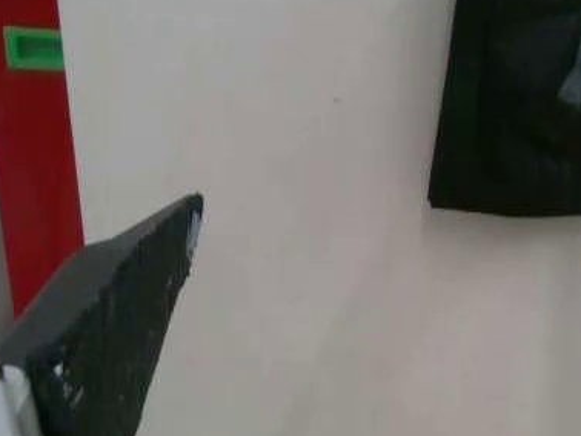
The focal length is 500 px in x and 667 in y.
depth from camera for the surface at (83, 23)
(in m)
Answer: Around 0.517 m.
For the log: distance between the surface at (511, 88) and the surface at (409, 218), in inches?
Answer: I get 6.2 in.
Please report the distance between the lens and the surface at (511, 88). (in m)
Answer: Somewhere near 0.458 m.
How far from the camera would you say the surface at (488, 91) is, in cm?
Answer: 46.3 cm from the camera.
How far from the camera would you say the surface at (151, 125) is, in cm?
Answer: It's about 54.0 cm away.
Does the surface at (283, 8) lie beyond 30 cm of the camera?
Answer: Yep.
